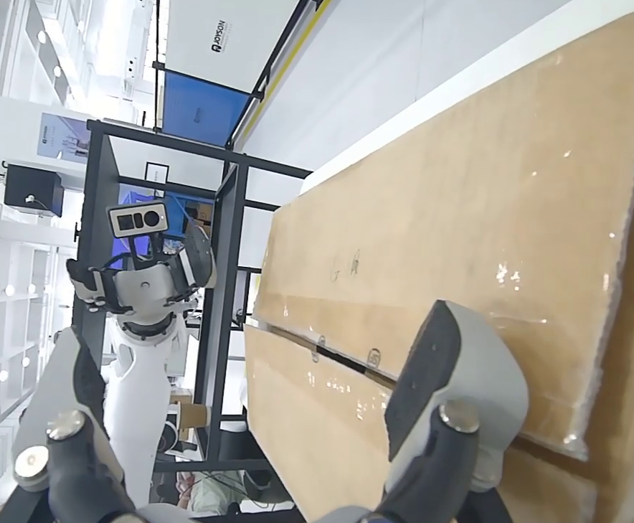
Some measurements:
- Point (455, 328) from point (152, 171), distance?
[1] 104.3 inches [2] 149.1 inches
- 2
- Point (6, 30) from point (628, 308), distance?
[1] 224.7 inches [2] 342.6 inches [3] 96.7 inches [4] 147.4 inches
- 1
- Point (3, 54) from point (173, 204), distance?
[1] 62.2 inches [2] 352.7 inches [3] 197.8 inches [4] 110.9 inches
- 4
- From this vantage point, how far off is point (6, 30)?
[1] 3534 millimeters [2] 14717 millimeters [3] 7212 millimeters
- 1
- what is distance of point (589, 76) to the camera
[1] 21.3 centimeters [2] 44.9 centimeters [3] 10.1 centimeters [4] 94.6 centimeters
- 3
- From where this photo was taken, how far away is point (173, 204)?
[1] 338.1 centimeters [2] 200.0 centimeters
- 1
